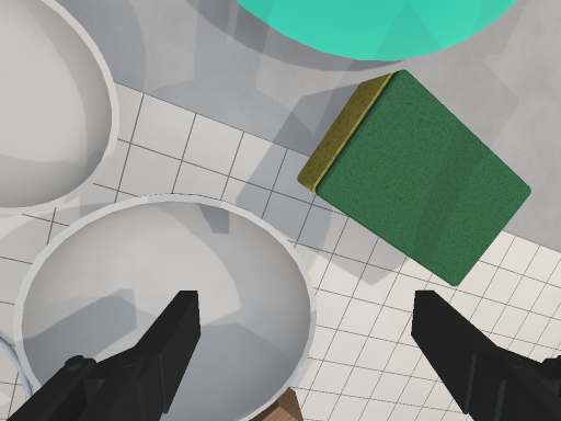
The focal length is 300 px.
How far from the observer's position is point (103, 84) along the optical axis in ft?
0.412

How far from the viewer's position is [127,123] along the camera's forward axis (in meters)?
0.145

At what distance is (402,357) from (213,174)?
0.188 metres

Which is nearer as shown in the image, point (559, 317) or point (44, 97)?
point (44, 97)

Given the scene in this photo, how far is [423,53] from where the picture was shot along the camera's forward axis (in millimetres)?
148

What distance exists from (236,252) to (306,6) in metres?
0.125

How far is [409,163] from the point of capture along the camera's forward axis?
0.135m

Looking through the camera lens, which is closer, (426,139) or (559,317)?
(426,139)

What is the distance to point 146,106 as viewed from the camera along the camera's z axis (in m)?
0.144

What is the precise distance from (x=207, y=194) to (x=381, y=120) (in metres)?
0.094

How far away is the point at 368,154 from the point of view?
0.130m

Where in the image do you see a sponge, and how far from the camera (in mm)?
(414, 175), 137 mm

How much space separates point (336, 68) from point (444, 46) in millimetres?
53

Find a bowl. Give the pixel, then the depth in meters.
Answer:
(140, 275), 0.162 meters

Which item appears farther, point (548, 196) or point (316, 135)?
point (548, 196)

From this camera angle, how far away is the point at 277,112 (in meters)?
0.157

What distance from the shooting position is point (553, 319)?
9.44 inches

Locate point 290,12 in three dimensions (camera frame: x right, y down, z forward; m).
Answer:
(0.005, -0.088, 0.133)

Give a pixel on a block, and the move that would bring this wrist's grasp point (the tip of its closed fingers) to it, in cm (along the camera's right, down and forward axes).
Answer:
(282, 409), offset (-1.0, 7.2, 4.4)

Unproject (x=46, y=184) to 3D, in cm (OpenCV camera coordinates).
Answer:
(-10.6, -1.2, 13.6)
